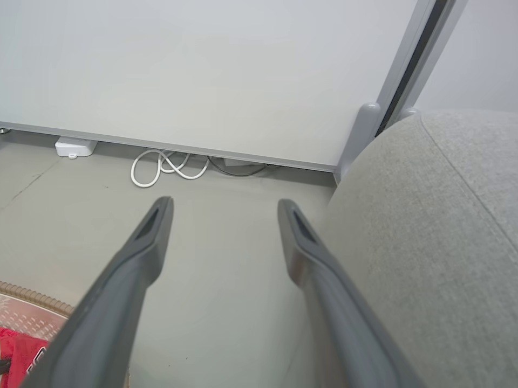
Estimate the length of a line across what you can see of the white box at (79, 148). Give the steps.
True size: about 10.1 cm
Edge pixels: (55, 145), (93, 151)
Size in pixels = sqrt((93 - 55)^2 + (151 - 145)^2) = 38 px
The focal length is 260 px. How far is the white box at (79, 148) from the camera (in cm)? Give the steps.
Depth = focal length * true size / size in pixels = 260 * 10.1 / 38 = 69.1 cm
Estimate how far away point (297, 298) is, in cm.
46.3
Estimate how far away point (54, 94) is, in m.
0.625
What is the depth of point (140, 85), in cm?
57.7
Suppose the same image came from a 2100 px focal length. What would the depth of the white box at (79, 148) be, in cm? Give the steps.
Depth = focal length * true size / size in pixels = 2100 * 10.1 / 38 = 558.2 cm
